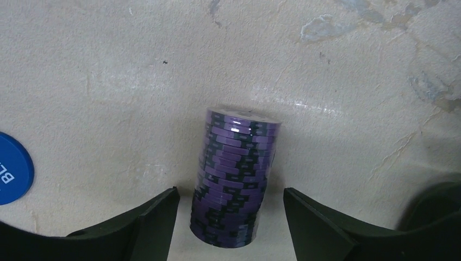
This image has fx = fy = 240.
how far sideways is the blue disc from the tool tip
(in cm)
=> Looks like 13.2 cm left.
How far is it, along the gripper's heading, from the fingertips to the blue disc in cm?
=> Something like 1.1 cm.
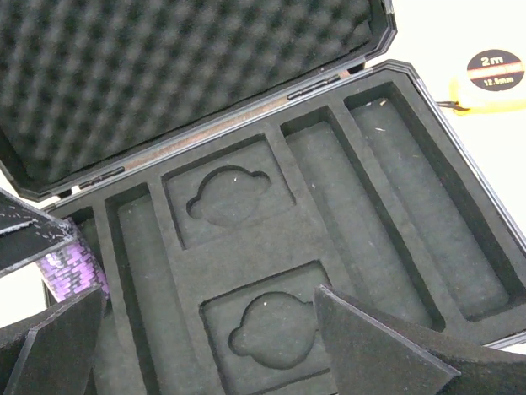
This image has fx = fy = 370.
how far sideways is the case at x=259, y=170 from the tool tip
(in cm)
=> Looks like 4.0 cm right.
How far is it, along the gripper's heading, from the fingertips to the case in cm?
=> Something like 15.0 cm.
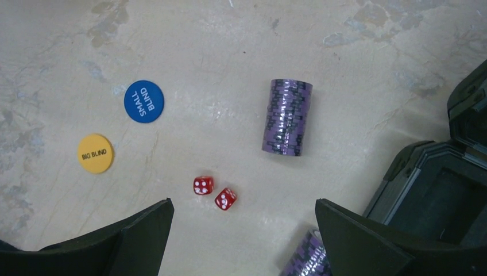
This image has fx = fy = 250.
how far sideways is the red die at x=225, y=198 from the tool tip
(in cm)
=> Looks like 2.0 cm left.
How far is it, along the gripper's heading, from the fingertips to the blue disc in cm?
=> Something like 16.0 cm.
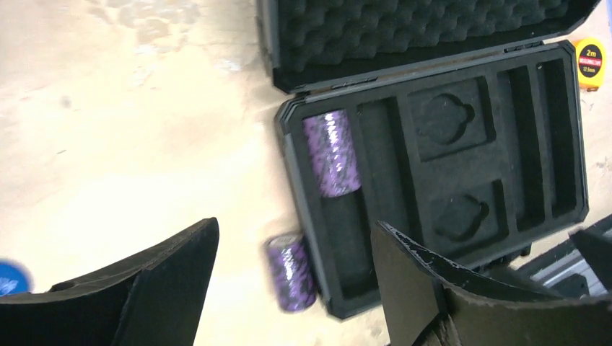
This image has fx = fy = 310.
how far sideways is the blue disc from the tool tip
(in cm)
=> Looks like 24.1 cm left.
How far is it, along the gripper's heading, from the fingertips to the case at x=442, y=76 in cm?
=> Something like 18.6 cm.
